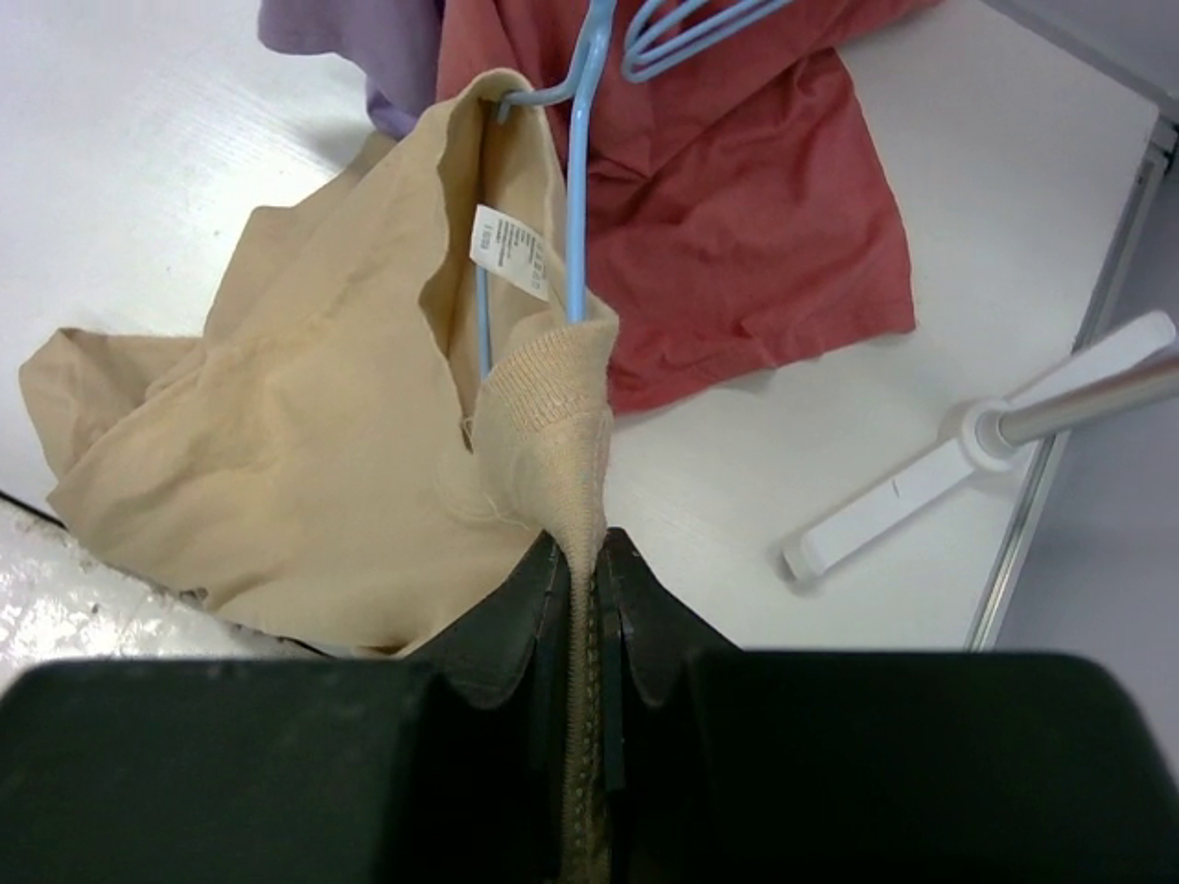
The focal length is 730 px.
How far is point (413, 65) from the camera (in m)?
0.436
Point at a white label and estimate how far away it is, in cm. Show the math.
Pixel: (505, 247)
Opposite edges: (500, 275), (527, 227)
Size in the image = √((527 − 500)² + (275 − 227)²) = 55 px
Physical size ≈ 1.5 cm
Depth = focal length × physical size / size in the image = 730 × 1.5 / 55 = 19.9 cm
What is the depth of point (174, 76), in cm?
49.8
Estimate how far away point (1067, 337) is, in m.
0.573
